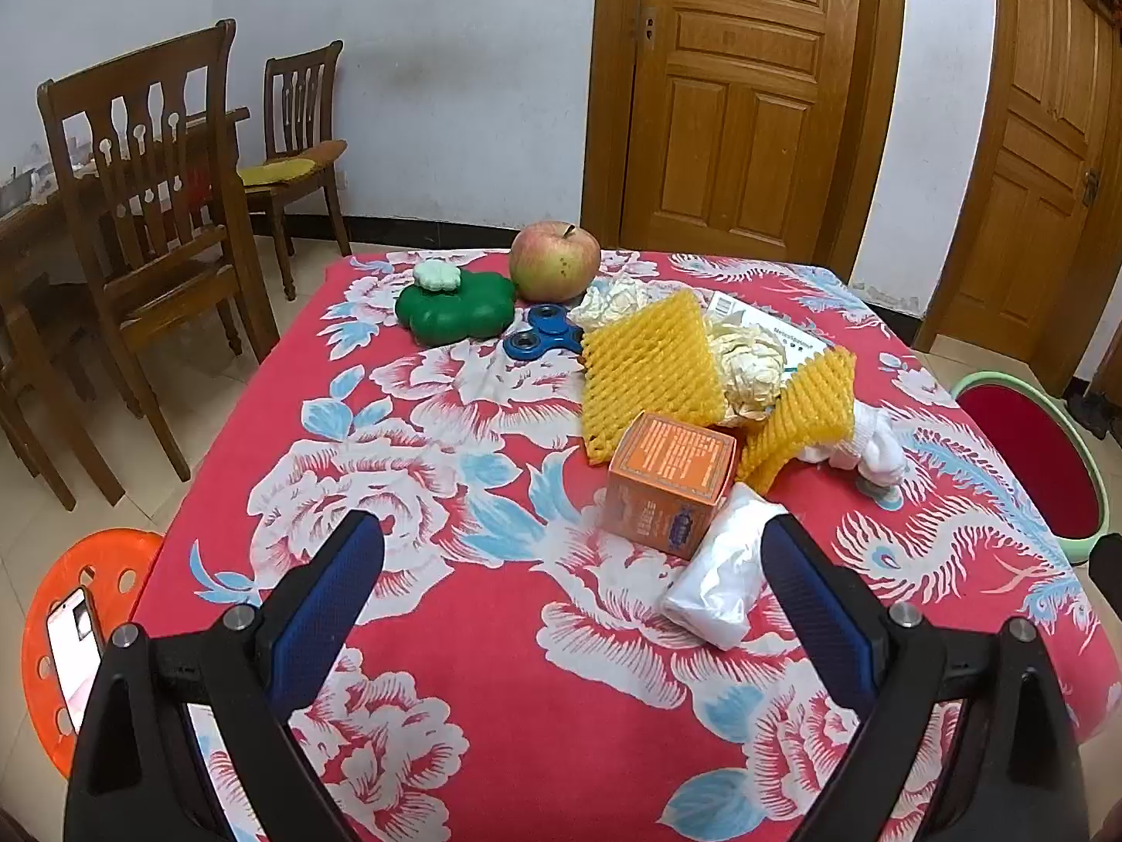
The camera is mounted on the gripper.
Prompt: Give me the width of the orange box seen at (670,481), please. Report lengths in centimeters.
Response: 5.0 centimeters

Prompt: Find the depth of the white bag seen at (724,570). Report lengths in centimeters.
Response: 17.5 centimeters

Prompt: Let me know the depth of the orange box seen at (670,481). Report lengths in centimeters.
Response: 19.1 centimeters

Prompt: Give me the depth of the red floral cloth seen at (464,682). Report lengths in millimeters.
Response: 157 millimeters

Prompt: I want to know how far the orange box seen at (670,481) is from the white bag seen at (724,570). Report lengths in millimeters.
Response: 44 millimeters

